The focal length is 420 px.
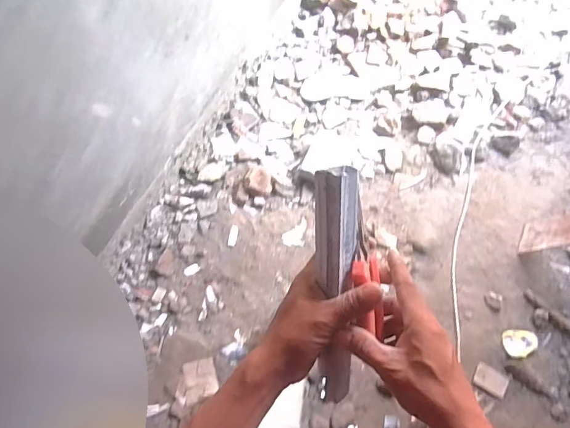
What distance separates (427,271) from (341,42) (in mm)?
1112

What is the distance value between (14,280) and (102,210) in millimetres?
309

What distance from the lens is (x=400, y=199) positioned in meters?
1.583

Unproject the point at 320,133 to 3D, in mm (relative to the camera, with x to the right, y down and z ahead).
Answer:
(146, -327, 1717)

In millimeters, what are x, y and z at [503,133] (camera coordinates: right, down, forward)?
(894, -330, 1719)

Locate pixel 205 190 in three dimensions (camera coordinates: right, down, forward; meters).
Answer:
(-0.297, -0.087, 1.580)

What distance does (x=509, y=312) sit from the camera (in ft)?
4.549

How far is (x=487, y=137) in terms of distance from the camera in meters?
1.702

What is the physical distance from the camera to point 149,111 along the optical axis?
1.230 metres

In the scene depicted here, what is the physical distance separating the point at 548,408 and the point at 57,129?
153.5cm

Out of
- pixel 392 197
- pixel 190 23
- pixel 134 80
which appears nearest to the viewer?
pixel 134 80

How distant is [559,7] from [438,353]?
2185 millimetres

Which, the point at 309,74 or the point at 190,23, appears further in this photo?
the point at 309,74

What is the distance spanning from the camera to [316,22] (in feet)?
6.518

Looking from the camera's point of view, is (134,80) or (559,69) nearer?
(134,80)

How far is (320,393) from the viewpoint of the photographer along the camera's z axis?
1.325 meters

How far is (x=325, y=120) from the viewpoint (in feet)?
5.707

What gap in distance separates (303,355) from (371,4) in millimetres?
1969

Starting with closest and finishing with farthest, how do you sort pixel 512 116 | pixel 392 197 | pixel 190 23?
1. pixel 190 23
2. pixel 392 197
3. pixel 512 116

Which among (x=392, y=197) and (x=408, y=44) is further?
(x=408, y=44)

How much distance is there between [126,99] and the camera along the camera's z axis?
1117 mm

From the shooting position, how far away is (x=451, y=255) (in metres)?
1.481

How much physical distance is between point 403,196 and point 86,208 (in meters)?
1.088
